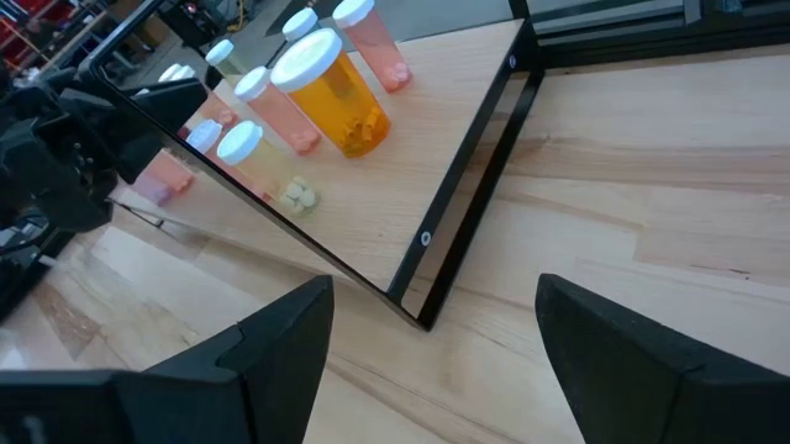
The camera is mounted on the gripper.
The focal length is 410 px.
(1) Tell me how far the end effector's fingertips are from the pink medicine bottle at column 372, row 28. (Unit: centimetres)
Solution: 17.1 cm
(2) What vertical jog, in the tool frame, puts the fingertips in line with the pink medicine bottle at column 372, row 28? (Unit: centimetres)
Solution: 7.7 cm up
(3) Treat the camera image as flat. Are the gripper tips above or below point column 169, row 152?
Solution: Below
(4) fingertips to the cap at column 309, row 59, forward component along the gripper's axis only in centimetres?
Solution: 11.3 cm
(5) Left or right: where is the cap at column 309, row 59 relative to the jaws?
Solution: Left
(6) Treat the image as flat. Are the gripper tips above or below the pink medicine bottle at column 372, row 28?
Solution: Below
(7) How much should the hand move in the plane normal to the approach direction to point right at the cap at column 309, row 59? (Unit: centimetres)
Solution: 5.1 cm left, 6.0 cm up
